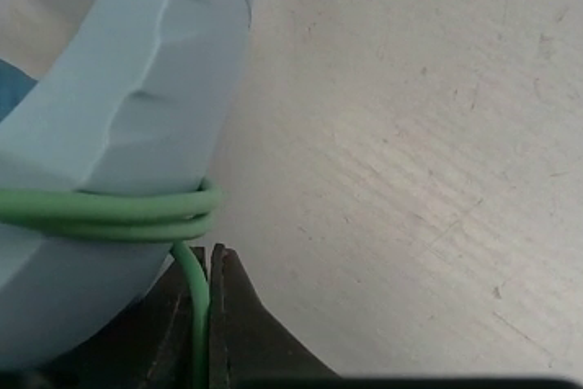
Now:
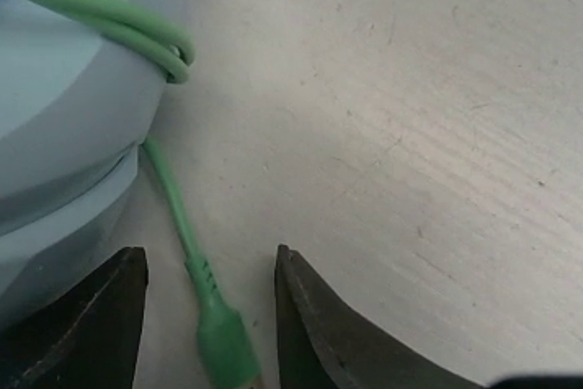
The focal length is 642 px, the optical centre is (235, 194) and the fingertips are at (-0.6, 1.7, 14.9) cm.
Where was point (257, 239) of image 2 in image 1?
[333, 290]
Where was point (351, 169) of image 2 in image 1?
[432, 227]
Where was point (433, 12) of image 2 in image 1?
[515, 81]
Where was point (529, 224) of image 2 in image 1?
out of view
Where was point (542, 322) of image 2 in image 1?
out of view
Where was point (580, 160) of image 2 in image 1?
out of view
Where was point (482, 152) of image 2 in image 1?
[559, 219]
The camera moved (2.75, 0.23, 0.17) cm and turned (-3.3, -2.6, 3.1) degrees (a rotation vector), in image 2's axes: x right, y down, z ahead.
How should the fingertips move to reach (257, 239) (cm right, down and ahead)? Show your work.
Same point in image 1: (333, 290)
Lens distortion: small
Without the rotation = (333, 290) rotated by (3.3, 2.6, -3.1) degrees = (366, 247)
Parallax in x = 366 − 257 = 109 px
Pixels from centre = 366 − 235 = 131 px
Depth = (focal length × move right − pixels from centre × move ahead) / parallax = (642 × 2.75 − 131 × 0.17) / 109 = (1765.5 − 22.27) / 109 = 1743.23 / 109 = 16.0 cm
Right of the camera = (x − centre x) × depth / focal length = (257 − 235) × 16.0 / 642 = 0.5 cm
Down from the camera = (y − centre y) × depth / focal length = (239 − 194) × 16.0 / 642 = 1.1 cm
From the fingertips = (right, down, depth) − fingertips = (0.5, 1.1, 16.0) − (-0.6, 1.7, 14.9) = (1.1, -0.6, 1.1) cm
If I closed now, would that point be between the fingertips? maybe
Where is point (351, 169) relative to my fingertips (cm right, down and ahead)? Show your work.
Same point in image 1: (432, 227)
Lens distortion: small
Without the rotation = (432, 227) rotated by (3.3, 2.6, -3.1) degrees = (465, 179)
Parallax in x = 465 − 351 = 114 px
Pixels from centre = 465 − 235 = 230 px
Depth = (focal length × move right − pixels from centre × move ahead) / parallax = (642 × 2.75 − 230 × 0.17) / 114 = (1765.5 − 39.1) / 114 = 1726.4 / 114 = 15.1 cm
Right of the camera = (x − centre x) × depth / focal length = (351 − 235) × 15.1 / 642 = 2.7 cm
Down from the camera = (y − centre y) × depth / focal length = (169 − 194) × 15.1 / 642 = -0.6 cm
From the fingertips = (right, down, depth) − fingertips = (2.7, -0.6, 15.1) − (-0.6, 1.7, 14.9) = (3.3, -2.3, 0.2) cm
If I closed now, would that point be between the fingertips? no
